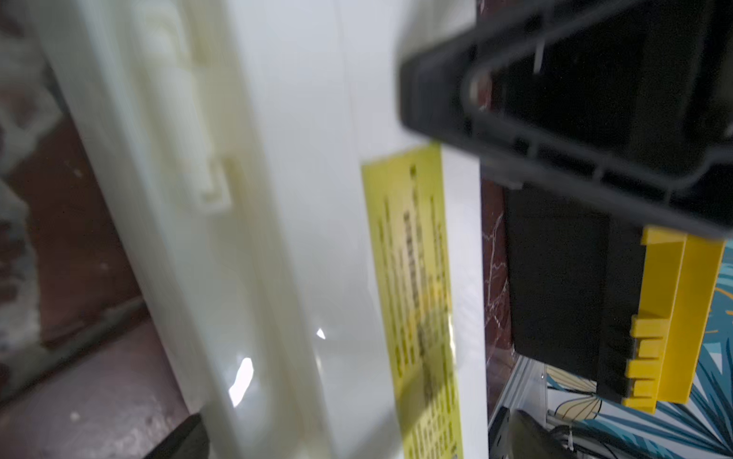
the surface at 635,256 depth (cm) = 31
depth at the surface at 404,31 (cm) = 7
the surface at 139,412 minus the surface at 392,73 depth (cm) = 5
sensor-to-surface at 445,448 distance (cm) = 10
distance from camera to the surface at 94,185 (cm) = 10
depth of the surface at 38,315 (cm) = 9
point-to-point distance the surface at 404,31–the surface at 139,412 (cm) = 15
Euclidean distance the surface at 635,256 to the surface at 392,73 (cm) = 35
